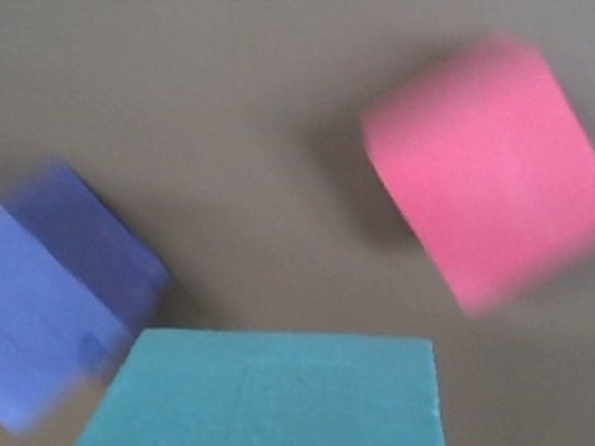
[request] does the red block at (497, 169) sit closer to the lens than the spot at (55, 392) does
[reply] yes
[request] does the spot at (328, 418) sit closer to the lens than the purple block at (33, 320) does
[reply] yes
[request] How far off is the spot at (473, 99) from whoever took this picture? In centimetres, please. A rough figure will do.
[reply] 23 cm
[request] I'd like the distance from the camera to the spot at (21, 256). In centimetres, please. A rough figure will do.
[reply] 25 cm
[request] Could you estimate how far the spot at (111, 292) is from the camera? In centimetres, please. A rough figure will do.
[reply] 27 cm
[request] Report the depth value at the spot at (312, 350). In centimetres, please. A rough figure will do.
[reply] 17 cm
